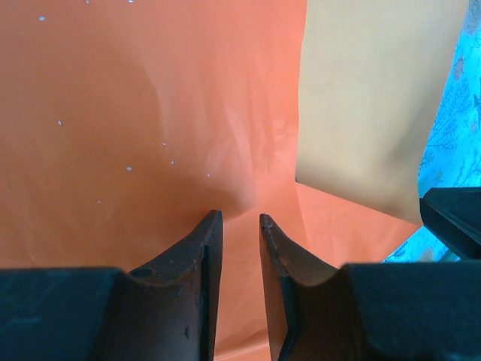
hmm, the orange sheet at (x=149, y=113)... left of my hand or right?
Left.
What's the forward offset of the orange sheet at (x=149, y=113) from the fingertips along the tool axis? Use mm.
33 mm.
